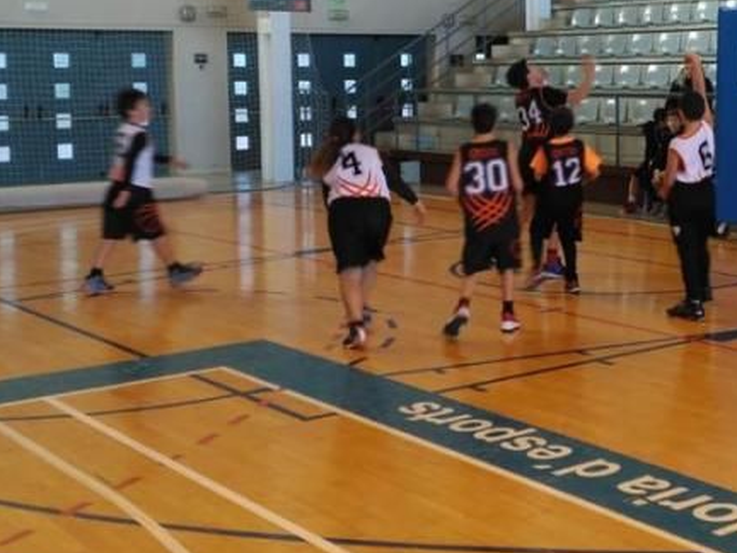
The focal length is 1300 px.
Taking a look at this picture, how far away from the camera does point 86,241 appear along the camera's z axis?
13316 mm

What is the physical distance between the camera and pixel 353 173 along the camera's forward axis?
767 cm

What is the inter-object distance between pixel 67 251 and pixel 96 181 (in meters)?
5.67

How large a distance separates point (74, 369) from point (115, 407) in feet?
3.19

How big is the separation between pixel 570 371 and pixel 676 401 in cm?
81

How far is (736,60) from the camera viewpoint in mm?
10302

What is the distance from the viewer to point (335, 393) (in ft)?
22.6

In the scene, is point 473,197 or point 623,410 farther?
point 473,197

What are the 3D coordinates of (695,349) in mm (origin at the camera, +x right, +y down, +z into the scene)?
(1944, 437, 7649)

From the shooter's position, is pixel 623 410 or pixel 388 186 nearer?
pixel 623 410

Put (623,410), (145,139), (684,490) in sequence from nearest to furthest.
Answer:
(684,490)
(623,410)
(145,139)

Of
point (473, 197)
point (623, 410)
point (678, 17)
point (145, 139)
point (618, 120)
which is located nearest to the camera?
point (623, 410)

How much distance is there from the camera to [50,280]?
1091cm

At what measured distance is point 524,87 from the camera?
9.60m

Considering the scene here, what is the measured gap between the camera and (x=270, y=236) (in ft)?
43.3

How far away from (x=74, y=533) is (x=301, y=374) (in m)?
2.50

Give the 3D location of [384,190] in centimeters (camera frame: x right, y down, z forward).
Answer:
(10, -52, 783)

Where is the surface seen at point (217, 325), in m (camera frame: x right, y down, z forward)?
(-0.98, 0.31, 8.80)

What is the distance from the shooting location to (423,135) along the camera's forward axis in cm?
1836

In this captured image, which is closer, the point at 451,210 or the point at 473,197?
the point at 473,197

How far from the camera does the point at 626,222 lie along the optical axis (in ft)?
44.7

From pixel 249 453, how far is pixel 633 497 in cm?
175

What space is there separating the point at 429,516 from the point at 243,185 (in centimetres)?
1343
